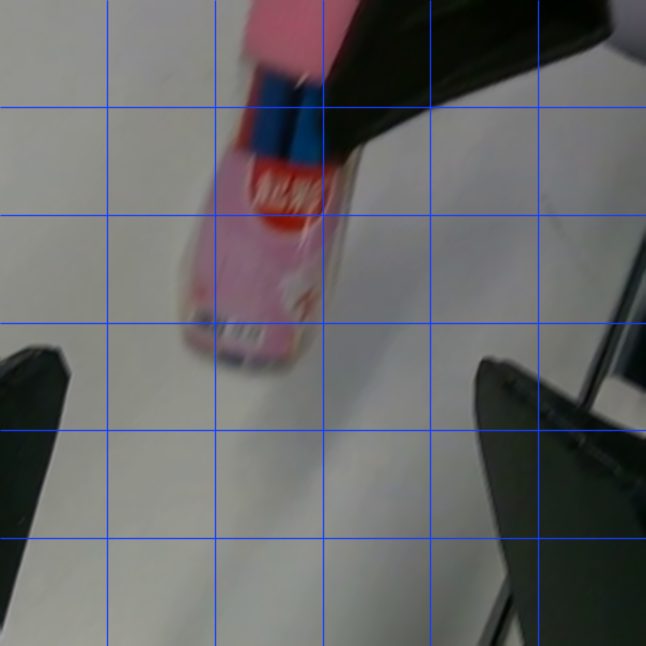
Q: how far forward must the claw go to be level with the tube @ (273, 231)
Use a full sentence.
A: Projected onto the approach axis, the distance from the fingertips to the tube @ (273, 231) comes to 7.1 centimetres.
